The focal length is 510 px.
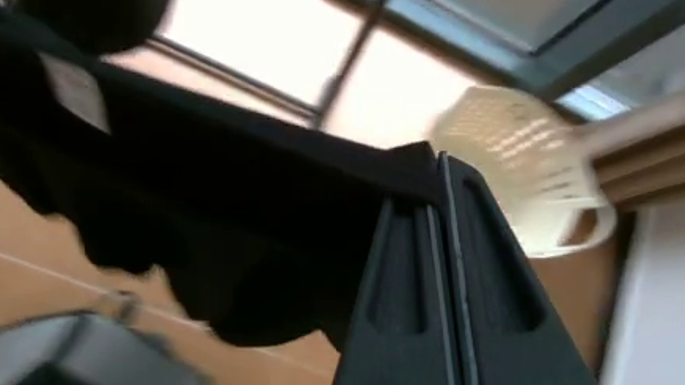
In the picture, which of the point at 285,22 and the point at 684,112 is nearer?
the point at 684,112

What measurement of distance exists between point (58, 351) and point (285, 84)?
81.7 cm

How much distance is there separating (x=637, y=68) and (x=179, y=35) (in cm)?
126.0

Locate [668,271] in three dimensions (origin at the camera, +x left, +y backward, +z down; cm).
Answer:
(-89.0, -129.8, 21.5)

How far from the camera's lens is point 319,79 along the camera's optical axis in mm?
1434

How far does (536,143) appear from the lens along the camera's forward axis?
1277 millimetres

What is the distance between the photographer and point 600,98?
5.119 ft

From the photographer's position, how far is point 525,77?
1.510m

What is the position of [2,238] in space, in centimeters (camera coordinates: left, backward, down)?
(74.4, -118.9, 10.1)

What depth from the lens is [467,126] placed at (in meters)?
1.354

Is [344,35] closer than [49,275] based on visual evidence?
No

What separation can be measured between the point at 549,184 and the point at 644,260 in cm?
42.0

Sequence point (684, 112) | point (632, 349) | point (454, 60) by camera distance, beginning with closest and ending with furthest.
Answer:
point (684, 112) < point (632, 349) < point (454, 60)

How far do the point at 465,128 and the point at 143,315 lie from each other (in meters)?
0.925

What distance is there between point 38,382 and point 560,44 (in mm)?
1426

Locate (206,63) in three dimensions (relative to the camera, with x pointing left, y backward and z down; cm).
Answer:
(35.0, -136.7, -33.5)

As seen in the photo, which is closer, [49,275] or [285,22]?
[49,275]

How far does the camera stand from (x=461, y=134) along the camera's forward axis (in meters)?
1.391

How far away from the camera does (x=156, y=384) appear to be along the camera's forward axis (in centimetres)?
96.2

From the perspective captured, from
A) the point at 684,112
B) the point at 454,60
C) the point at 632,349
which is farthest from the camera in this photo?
the point at 454,60

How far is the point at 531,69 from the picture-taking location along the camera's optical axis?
149.5cm

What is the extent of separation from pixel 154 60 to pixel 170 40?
67 millimetres

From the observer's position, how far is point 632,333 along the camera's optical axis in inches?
52.31
